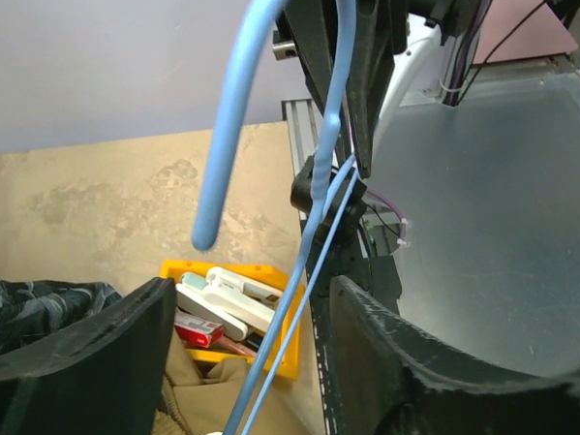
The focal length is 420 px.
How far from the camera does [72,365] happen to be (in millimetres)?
70

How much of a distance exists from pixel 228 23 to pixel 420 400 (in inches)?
27.24

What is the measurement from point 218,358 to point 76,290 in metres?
0.204

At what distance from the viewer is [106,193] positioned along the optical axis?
0.696 metres

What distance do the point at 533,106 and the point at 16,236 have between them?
0.908 m

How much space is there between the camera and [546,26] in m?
0.840

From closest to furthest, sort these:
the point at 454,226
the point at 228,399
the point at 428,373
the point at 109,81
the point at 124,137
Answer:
1. the point at 428,373
2. the point at 228,399
3. the point at 454,226
4. the point at 109,81
5. the point at 124,137

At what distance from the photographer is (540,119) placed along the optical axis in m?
0.727

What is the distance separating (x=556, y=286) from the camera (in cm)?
55.4

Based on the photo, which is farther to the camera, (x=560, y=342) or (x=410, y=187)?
(x=410, y=187)

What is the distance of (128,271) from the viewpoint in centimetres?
60.8

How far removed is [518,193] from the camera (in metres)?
0.643

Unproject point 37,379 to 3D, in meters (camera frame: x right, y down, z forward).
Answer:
(-0.038, 0.024, 0.060)

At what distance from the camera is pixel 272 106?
79.3 centimetres

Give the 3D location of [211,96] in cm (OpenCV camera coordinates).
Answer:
(-14.4, -22.0, 75.1)

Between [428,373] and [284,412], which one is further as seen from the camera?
[284,412]

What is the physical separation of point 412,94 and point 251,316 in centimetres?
52.5
